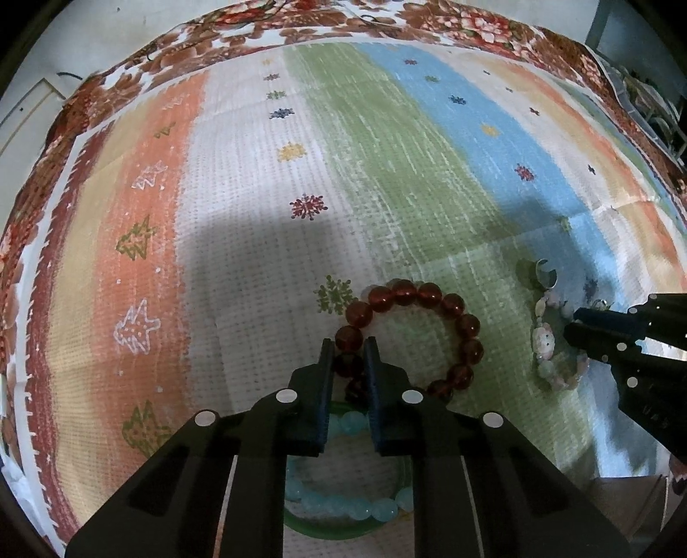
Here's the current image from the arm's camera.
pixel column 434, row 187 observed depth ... 0.17 metres.
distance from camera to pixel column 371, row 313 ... 0.13 metres.
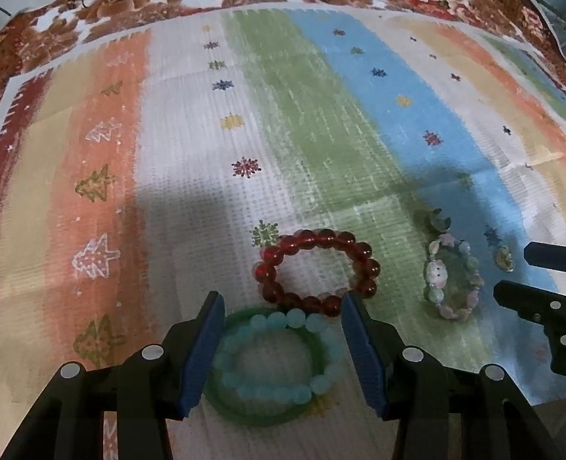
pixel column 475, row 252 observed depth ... 0.20 metres.
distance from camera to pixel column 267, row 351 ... 0.16 metres.
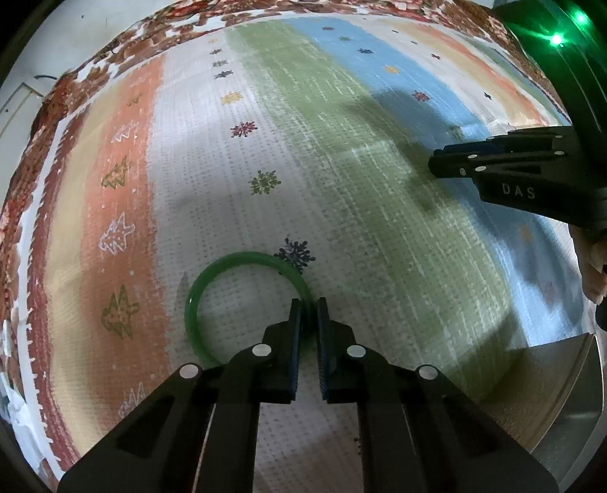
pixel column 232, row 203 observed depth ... 0.15 metres.
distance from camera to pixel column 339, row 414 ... 0.10 metres.
